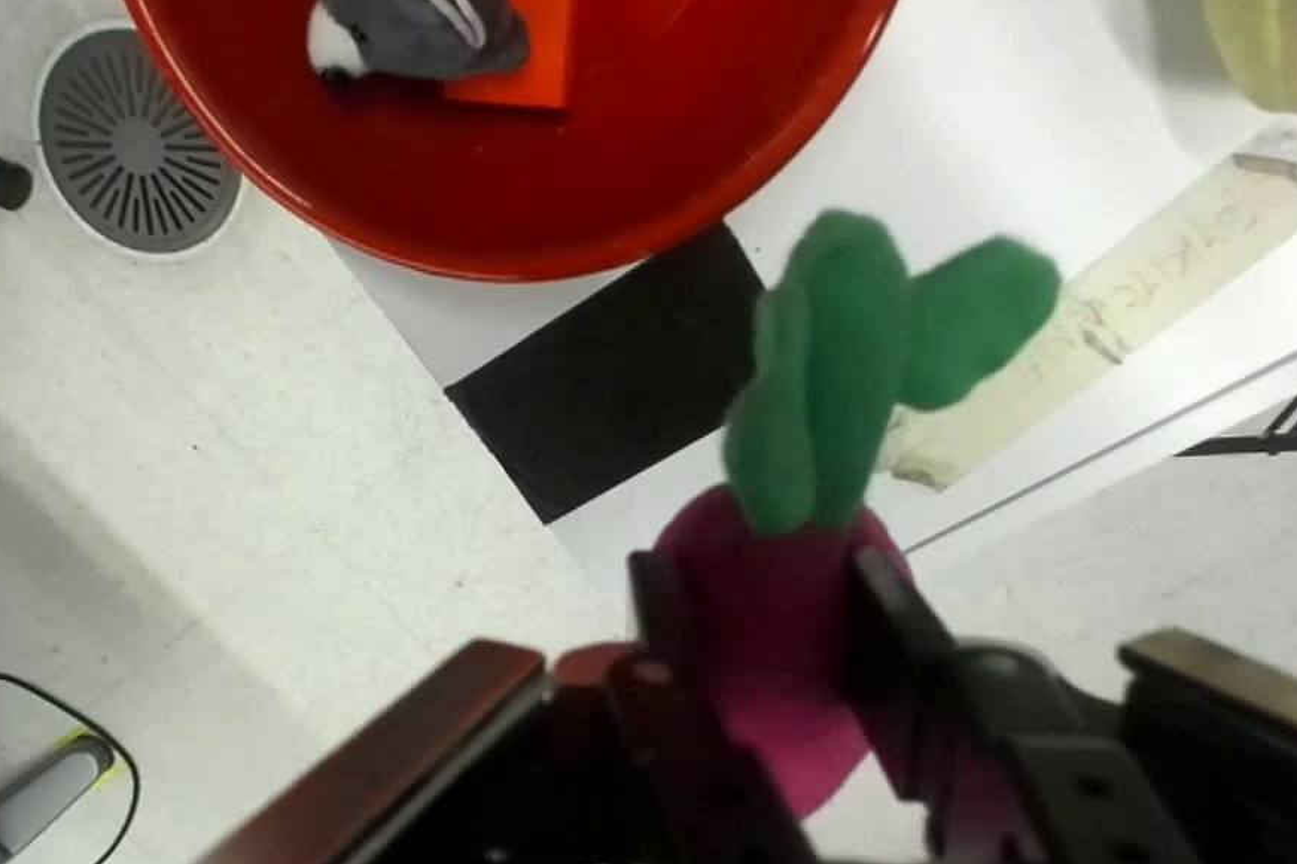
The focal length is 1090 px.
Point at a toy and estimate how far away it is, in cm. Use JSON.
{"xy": [879, 340], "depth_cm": 14.2}
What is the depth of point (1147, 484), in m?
1.143
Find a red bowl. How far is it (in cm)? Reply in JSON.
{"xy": [508, 194], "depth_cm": 24.9}
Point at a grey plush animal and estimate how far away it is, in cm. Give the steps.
Position in the image: (429, 27)
Opposite edges: (308, 28), (524, 28)
Span in the image = 524 - 308 = 216 px
Actual span ~ 4.6 cm
Depth = focal length * actual span / span in the image = 1090 * 4.6 / 216 = 23.2 cm
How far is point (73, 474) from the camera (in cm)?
141.4
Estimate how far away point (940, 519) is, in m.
0.293
